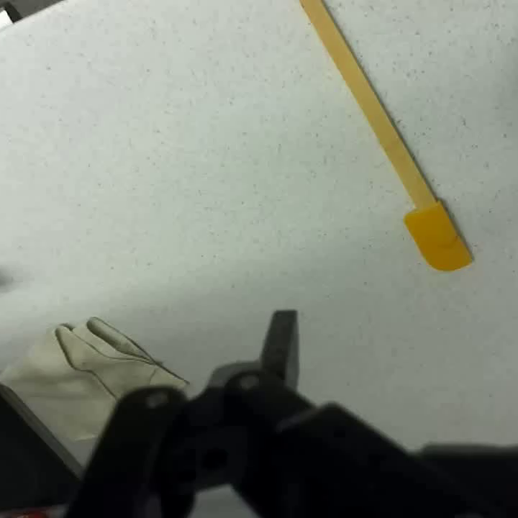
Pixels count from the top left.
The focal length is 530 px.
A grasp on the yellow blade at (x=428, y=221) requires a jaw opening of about 3.5 centimeters.
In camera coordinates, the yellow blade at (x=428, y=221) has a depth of 44.9 centimeters.
